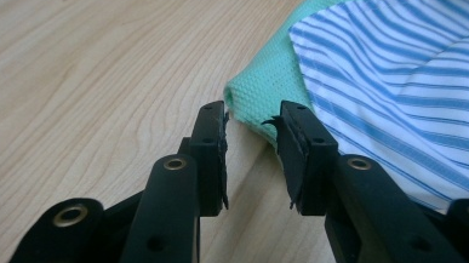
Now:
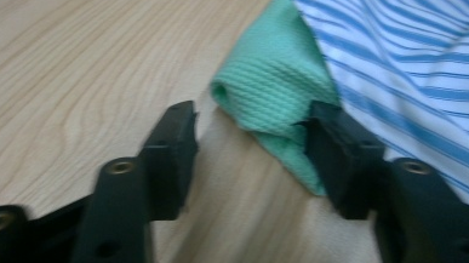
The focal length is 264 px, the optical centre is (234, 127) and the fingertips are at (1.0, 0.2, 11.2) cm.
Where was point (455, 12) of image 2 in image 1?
[455, 26]
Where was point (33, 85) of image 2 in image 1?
[112, 102]
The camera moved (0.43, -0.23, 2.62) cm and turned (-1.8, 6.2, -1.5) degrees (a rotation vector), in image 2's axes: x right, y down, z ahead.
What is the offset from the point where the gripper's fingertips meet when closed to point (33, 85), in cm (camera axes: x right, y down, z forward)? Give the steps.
In image 1: (112, 102)
Lens distortion: small
With the camera's turn undone = (112, 102) rotated by (1.8, -6.2, 1.5) degrees = (76, 88)
Parallax in x = 76 - 33 = 43 px
Pixels from centre = 76 - 234 = -158 px
Depth = (focal length * move right - pixels from centre * move ahead) / parallax = (264 * 0.43 - (-158) * 2.62) / 43 = (113.52 - (-413.96)) / 43 = 527.48 / 43 = 12.3 cm
Right of the camera = (x - centre x) * depth / focal length = (33 - 234) * 12.3 / 264 = -9.4 cm
Down from the camera = (y - centre y) * depth / focal length = (85 - 127) * 12.3 / 264 = -2.0 cm
From the fingertips = (right, down, depth) - fingertips = (-9.4, -2.0, 12.3) - (1.0, 0.2, 11.2) = (-10.4, -2.2, 1.1) cm
Would closing now pinch that exact spot? no
